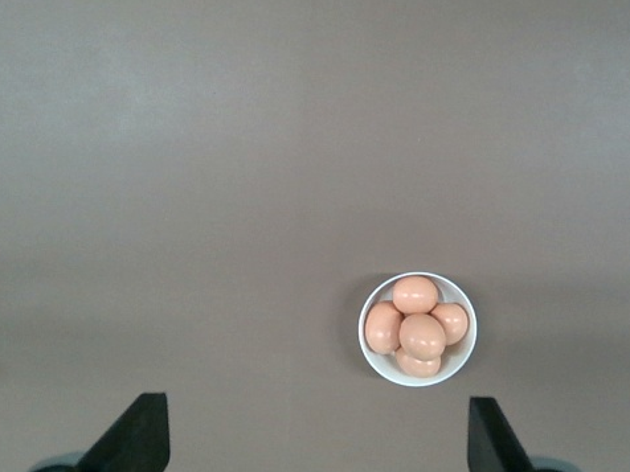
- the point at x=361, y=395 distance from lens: 57.5 cm
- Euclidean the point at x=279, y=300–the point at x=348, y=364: 10.4 cm
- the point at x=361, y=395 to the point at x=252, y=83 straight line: 36.0 cm
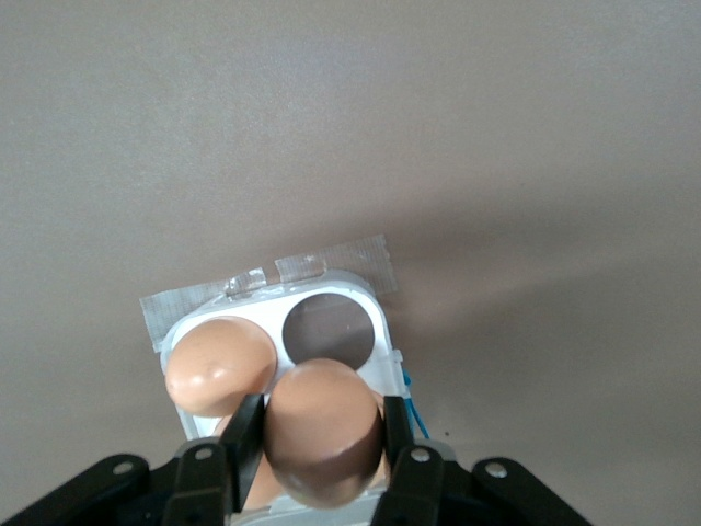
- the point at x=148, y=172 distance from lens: 21.2 cm
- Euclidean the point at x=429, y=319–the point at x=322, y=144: 10.7 cm
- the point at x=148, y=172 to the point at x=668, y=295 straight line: 28.0 cm
